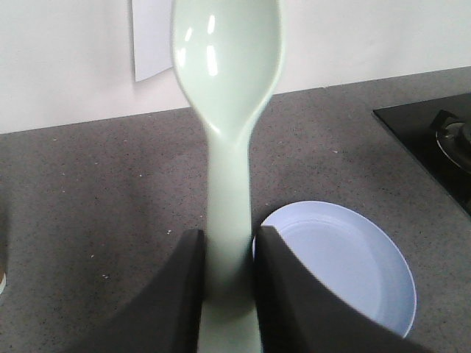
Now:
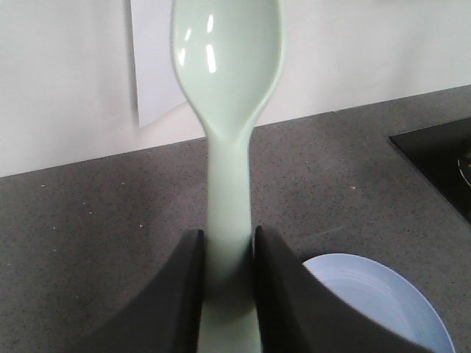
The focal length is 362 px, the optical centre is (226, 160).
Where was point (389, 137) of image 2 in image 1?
[373, 111]
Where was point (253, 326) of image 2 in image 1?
moved
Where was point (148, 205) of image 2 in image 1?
[147, 159]
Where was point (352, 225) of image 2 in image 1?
[331, 182]
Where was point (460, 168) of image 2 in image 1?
[437, 138]
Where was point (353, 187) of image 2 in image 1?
[335, 152]
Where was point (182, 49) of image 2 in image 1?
moved
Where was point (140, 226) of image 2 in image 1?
[140, 175]
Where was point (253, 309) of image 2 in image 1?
on the gripper
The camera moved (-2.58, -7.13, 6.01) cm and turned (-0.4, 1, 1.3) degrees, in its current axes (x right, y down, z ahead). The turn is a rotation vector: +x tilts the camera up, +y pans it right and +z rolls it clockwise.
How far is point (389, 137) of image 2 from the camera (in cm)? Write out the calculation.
Same point in image 1: (373, 111)
Lens distortion: small
Without the rotation = (373, 111) rotated by (0.4, -1, -1.3) degrees = (365, 106)
Shift in y = 106 - 137 = -31 px
Pixels from centre = 106 - 160 = -54 px
Depth = (focal length * move down - pixels from centre * move ahead) / shift = (362 * (-7.13) - (-54) * 6.01) / (-31) = (-2581.06 - (-324.54)) / (-31) = -2256.52 / (-31) = 72.8 cm
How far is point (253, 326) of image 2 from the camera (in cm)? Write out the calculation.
Same point in image 1: it moved, so can't triangulate
Depth by eye ≈ 11.1 cm
